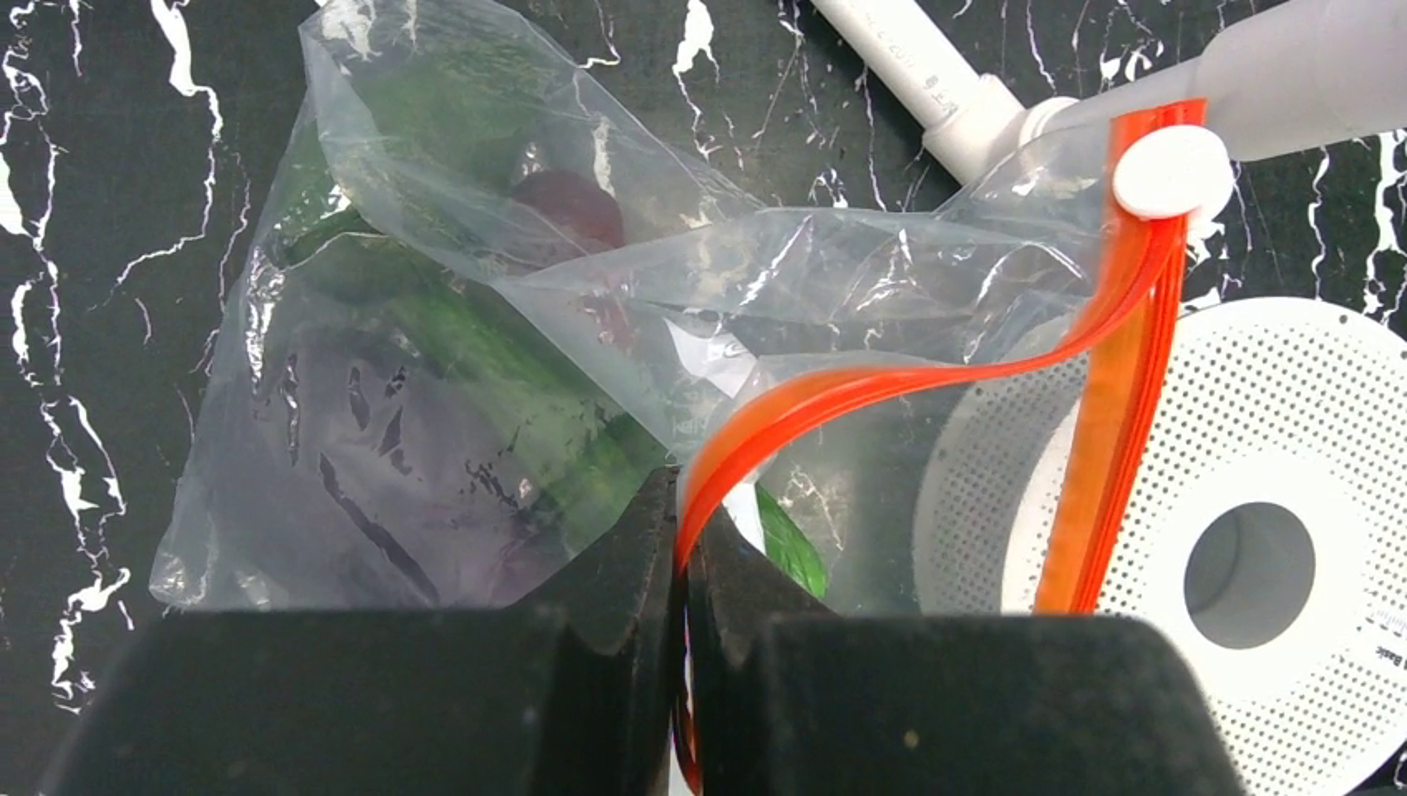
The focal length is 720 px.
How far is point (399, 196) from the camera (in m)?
0.245
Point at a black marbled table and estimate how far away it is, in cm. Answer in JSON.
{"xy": [102, 332], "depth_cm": 24.5}
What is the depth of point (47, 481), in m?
0.247
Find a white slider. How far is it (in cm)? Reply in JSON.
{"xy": [1172, 171], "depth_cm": 12.0}
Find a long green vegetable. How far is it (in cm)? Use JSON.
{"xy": [516, 400], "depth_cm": 25.1}
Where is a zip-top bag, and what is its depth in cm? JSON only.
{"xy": [399, 417], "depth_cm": 25.3}
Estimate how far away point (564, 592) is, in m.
0.084
